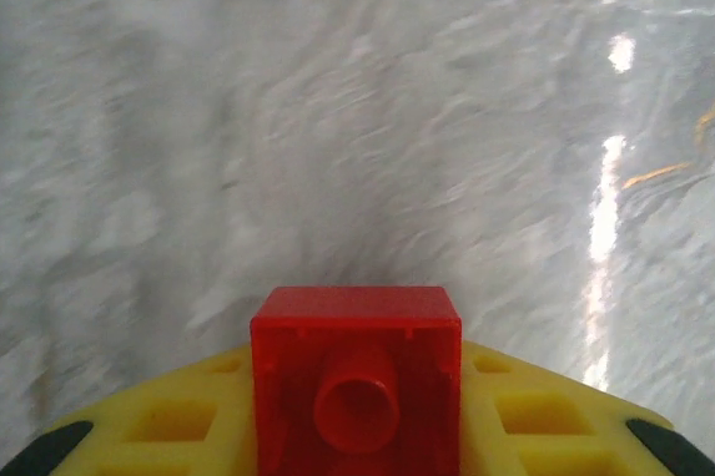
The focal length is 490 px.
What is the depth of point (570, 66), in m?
0.103
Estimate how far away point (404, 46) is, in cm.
10.4
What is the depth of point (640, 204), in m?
0.103
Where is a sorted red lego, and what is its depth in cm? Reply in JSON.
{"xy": [357, 365], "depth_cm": 6.6}
